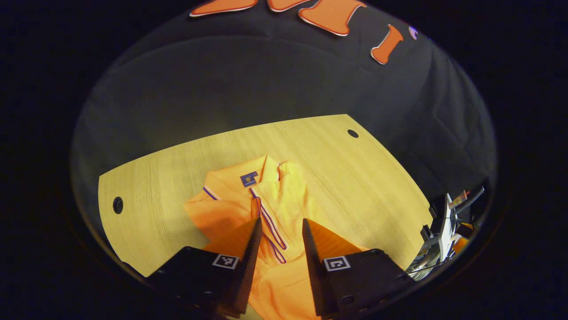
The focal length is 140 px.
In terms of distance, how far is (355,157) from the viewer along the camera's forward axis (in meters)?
0.40

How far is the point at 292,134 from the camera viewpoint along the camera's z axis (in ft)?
1.33

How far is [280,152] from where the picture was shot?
35.0 centimetres

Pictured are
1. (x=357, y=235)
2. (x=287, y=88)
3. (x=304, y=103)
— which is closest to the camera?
(x=357, y=235)

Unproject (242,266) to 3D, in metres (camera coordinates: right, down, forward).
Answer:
(-0.025, 0.071, 0.062)

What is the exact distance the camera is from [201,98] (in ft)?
0.80

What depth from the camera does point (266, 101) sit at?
33.9 cm

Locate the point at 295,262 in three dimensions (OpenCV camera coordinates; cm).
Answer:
(2.0, 18.9, 18.6)

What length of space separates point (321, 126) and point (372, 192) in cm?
29.6

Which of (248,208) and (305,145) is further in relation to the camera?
(305,145)

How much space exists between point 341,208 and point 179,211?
34.7 cm

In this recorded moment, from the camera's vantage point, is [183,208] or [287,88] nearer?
[183,208]

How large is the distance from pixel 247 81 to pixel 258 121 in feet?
0.50

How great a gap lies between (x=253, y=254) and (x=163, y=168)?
0.34 m

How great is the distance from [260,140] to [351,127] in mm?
382

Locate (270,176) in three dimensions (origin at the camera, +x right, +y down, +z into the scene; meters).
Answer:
(-0.027, 0.029, 0.287)

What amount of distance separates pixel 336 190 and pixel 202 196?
29.6cm

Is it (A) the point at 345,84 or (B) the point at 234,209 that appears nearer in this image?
(B) the point at 234,209

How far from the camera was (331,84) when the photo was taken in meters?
0.36

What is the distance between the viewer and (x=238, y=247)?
86 millimetres

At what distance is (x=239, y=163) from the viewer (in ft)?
1.01

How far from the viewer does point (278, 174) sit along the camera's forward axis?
30.0 centimetres

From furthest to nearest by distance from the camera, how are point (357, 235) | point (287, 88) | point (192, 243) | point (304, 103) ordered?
point (304, 103) > point (287, 88) > point (357, 235) > point (192, 243)
